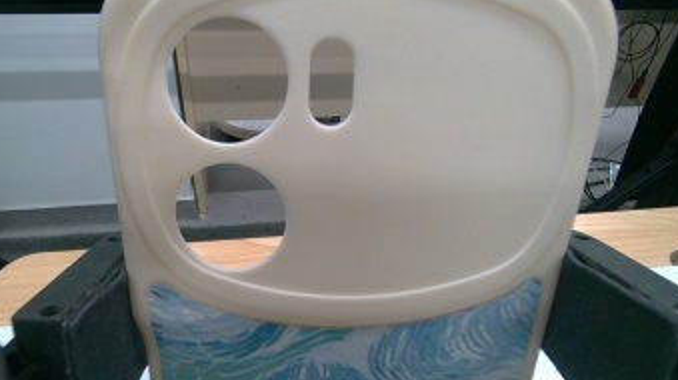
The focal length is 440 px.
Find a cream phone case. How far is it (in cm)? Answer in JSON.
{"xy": [351, 201], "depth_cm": 7.0}
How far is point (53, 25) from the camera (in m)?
1.065
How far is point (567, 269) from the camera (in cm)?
7.8
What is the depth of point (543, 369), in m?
0.242
